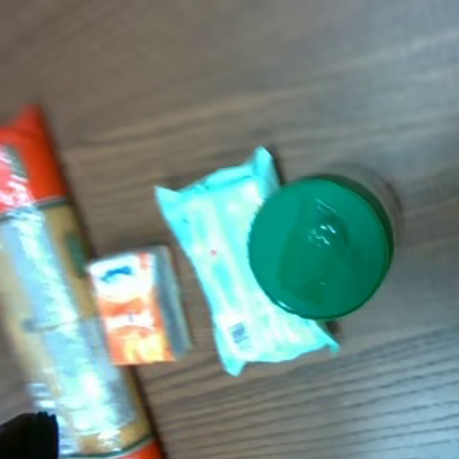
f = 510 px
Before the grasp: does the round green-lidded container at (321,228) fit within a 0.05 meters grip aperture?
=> nope
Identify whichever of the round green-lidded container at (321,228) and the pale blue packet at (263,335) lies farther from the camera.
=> The pale blue packet is the farther one.
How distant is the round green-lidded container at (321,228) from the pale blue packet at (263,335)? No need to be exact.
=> They're about 12 centimeters apart.
